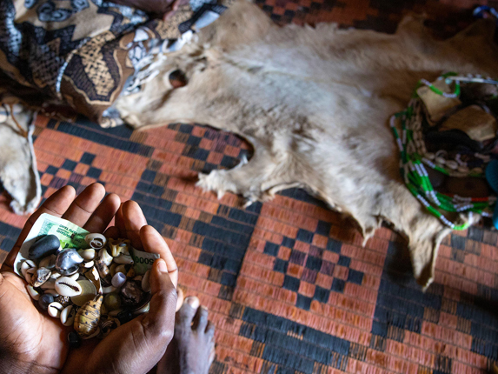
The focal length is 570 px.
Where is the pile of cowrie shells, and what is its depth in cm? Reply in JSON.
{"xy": [86, 283], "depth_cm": 56.5}
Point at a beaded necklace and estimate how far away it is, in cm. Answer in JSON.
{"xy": [454, 159], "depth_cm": 83.8}
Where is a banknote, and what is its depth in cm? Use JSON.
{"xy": [76, 241], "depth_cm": 59.5}
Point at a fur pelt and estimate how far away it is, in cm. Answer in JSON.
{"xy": [317, 108], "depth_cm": 92.2}
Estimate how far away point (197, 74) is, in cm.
97.5
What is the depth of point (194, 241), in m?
0.805
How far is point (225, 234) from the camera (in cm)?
81.2
